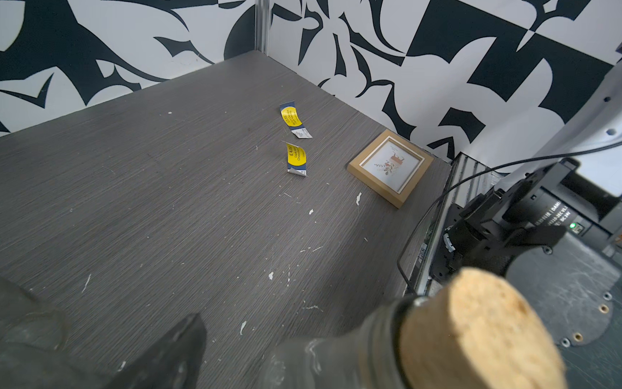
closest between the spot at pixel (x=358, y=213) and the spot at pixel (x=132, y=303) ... spot at pixel (x=132, y=303)
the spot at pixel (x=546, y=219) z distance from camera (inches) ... 8.6
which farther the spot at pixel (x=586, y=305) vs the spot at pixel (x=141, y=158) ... spot at pixel (x=141, y=158)
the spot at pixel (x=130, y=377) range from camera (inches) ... 2.6
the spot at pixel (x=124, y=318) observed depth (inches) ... 12.5
